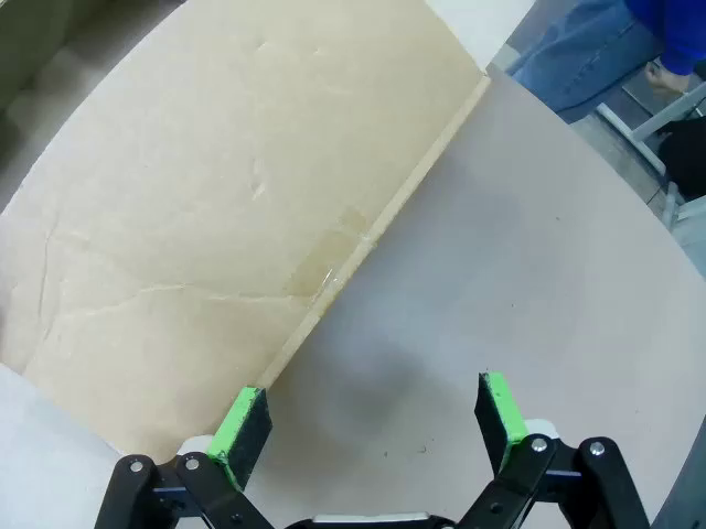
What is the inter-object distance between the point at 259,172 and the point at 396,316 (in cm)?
15.5

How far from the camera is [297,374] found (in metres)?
0.251

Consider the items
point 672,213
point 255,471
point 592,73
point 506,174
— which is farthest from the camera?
point 672,213

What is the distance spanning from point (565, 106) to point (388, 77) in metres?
0.808

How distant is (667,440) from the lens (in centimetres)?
28.6

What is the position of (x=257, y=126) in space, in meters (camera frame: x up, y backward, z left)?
(0.055, -0.136, 0.035)

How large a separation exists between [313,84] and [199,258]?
0.260 feet

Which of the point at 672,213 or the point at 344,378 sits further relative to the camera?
the point at 672,213

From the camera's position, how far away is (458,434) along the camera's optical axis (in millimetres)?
259

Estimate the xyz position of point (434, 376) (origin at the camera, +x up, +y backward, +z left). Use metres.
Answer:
(-0.069, -0.263, -0.055)

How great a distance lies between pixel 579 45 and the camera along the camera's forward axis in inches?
23.99

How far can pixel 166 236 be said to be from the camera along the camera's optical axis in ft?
0.418

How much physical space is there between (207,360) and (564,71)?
871 mm

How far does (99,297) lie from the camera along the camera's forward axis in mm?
119

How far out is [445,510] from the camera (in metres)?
0.249

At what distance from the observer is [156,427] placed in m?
0.132

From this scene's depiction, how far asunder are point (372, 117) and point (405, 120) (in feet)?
0.055

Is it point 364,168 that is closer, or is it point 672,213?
point 364,168

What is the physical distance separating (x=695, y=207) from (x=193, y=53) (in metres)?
1.872

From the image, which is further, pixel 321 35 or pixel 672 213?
pixel 672 213

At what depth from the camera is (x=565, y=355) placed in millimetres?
280

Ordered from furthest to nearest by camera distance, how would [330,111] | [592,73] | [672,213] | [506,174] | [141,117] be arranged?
[672,213] → [592,73] → [506,174] → [330,111] → [141,117]

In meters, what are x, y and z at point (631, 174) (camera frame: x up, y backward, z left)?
(0.402, -1.287, -1.106)
